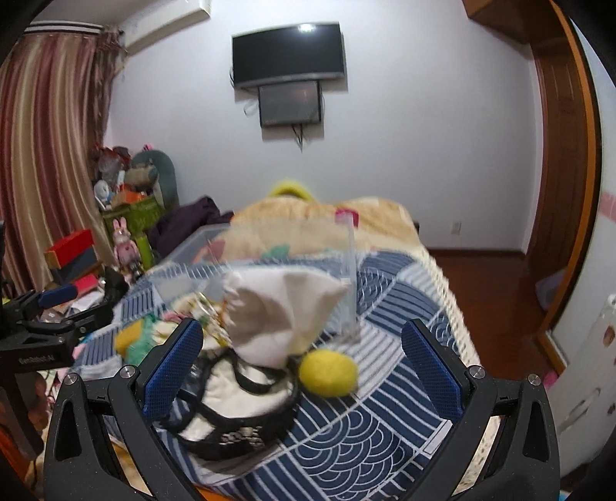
(1) Am I right that the white cloth is wider than 6.6 cm?
A) No
B) Yes
Solution: B)
(2) In this image, which is closer: the TV or the yellow ball?
A) the yellow ball
B) the TV
Solution: A)
(3) I'd like the distance from the camera to the white cloth.
A) 18 cm
B) 34 cm
Solution: A)
